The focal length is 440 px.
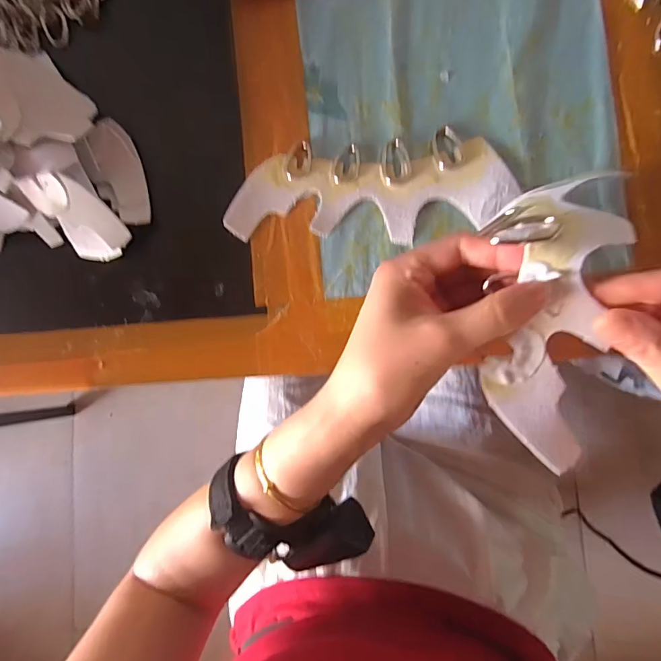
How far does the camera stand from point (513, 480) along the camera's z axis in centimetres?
44.5

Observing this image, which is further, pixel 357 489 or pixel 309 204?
pixel 357 489

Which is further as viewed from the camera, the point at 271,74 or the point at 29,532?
the point at 29,532

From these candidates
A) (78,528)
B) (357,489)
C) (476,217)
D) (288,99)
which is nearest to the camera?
(476,217)

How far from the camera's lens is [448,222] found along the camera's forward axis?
1.004 ft

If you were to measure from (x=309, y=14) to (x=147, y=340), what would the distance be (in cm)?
27.3

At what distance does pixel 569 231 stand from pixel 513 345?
0.062 metres

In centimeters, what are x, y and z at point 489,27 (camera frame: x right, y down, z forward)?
(11.1, -21.1, 30.8)

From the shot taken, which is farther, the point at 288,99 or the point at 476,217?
the point at 288,99

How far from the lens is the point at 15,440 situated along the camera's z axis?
3.785 ft

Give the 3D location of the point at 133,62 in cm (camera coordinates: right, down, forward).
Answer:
(-16.8, -22.9, 37.9)

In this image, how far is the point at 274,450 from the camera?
260mm

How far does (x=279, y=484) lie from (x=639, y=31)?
375mm

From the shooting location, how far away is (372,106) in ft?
1.046

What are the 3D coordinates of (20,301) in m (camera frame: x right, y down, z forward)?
(-0.249, -0.024, 0.356)

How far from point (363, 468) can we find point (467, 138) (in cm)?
30.5

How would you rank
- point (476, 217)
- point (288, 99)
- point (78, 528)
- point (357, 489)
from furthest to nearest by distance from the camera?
point (78, 528) > point (357, 489) > point (288, 99) > point (476, 217)

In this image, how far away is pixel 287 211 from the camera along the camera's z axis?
0.320 m

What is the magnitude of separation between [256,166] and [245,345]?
0.432ft

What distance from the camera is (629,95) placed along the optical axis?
295 millimetres

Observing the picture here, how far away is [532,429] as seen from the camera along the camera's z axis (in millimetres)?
229

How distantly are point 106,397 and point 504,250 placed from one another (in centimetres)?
116.8

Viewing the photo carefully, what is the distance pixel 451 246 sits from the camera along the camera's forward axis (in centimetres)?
23.0
